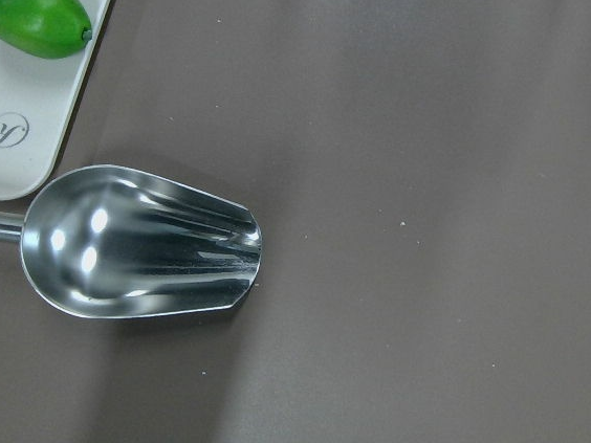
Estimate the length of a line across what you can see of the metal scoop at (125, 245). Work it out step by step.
Physical size ≈ 10.0 cm
Endpoints: (125, 168), (125, 316)
Size in pixels = 316 − 168 = 148 px
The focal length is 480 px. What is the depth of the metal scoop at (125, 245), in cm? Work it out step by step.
Distance from the camera = focal length × physical size / size in pixels = 480 × 10.0 / 148 = 32.4 cm
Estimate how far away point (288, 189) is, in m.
0.353
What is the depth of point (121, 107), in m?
0.354
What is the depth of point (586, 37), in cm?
36.4
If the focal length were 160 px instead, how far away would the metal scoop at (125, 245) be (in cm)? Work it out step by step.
Distance from the camera = focal length × physical size / size in pixels = 160 × 10.0 / 148 = 10.8 cm
